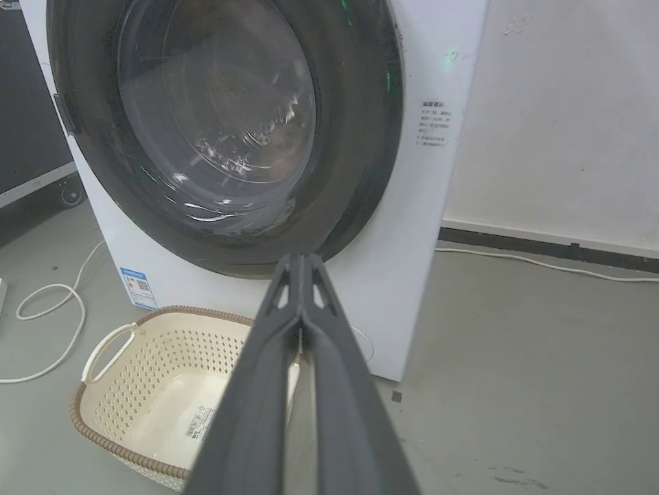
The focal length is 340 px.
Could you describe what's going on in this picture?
A white front-loading machine with a dark-rimmed round door stands on a grey floor, with a cream basket in front of it. A dark gripper reaches in from the bottom of the view. Pale cables run along the floor on both sides, and there is a light wall on the right.
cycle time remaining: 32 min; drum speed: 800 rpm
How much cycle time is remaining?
32 minutes
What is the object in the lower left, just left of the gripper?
It is a cream plastic basket with small holes and a brown rim.
Which is farther out, point (388, 69) or the door located at (226, 130)?
The door located at (226, 130)
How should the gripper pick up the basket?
Grasp it by the handle or the rim and lift gently, keeping it level.
